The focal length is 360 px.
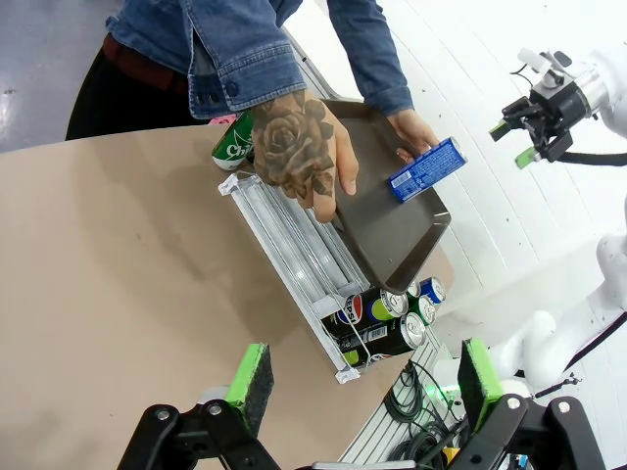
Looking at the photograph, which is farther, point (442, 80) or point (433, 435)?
point (442, 80)

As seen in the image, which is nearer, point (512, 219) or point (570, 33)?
point (570, 33)

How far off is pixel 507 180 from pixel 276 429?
1.619 m

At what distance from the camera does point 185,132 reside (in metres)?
0.554

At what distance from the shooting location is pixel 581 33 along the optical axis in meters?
1.095

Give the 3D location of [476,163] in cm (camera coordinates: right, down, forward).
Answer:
(82.0, -38.5, 162.9)

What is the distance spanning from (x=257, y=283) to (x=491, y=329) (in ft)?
5.946

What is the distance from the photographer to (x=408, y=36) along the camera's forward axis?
1592 millimetres

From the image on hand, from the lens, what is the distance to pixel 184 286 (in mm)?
438

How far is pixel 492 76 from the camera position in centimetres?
143.2

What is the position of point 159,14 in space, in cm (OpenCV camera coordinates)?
(-27.2, -39.9, 49.8)

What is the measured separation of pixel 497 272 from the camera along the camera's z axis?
5.735 ft

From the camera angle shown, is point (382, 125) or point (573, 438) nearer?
point (573, 438)

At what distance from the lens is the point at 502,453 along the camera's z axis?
0.072m

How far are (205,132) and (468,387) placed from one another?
1.917ft

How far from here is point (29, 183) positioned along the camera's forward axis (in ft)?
1.095

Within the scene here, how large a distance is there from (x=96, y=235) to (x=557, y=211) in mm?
1827

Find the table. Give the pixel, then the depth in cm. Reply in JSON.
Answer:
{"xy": [118, 254], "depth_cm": 39.1}
